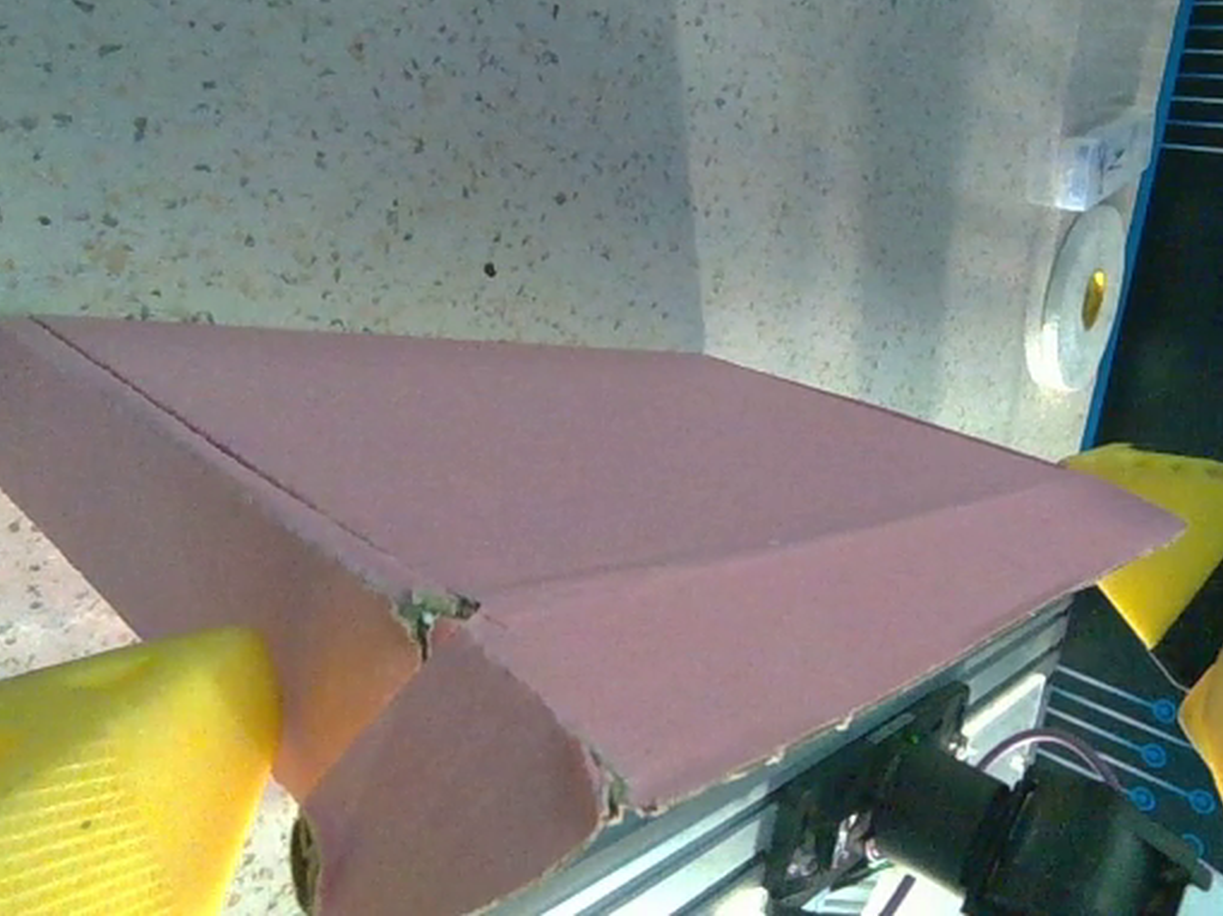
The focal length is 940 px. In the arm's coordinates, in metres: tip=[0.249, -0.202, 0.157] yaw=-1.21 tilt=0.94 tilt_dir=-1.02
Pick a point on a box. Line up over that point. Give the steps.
Box: pixel (605, 509)
Where the gripper would land: (736, 682)
Offset right in the image ≈ 0.014 m (measured in the arm's xy plane; from this camera angle, the point appears left of the landing spot)
Offset up in the image ≈ 0.002 m
Image right, in the arm's axes = (cos(yaw), sin(yaw)) = (cos(-1.21), sin(-1.21)) = (0.353, -0.936)
Image up, in the arm's axes = (-sin(yaw), cos(yaw)) = (0.936, 0.353)
Move = offset right × image right + offset up × image up = 0.014 × (0.353, -0.936) + 0.002 × (0.936, 0.353) = (0.007, -0.012) m
Target = tip + move = (0.249, -0.202) + (0.007, -0.012) = (0.256, -0.214) m
Distance to move = √(0.007² + (-0.012)²) = 0.014 m
Lined up before the move (within 0.02 m)? 0.014 < 0.02, so yes
